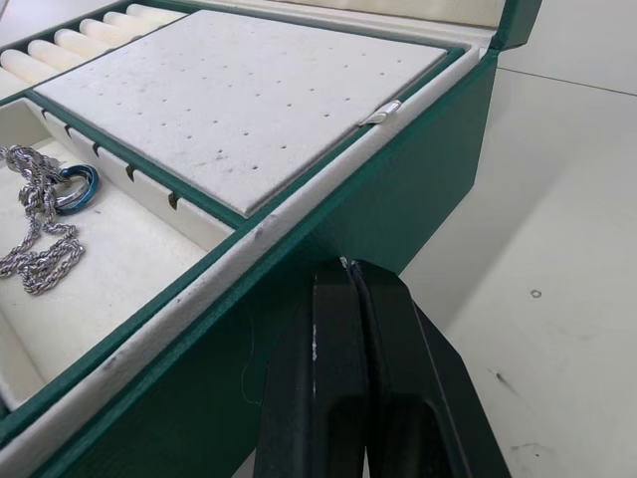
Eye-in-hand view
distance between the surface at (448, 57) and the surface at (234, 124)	7 cm.
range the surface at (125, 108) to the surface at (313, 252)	10 cm.
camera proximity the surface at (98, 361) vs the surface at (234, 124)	The surface at (98, 361).
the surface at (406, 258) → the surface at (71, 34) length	21 cm.
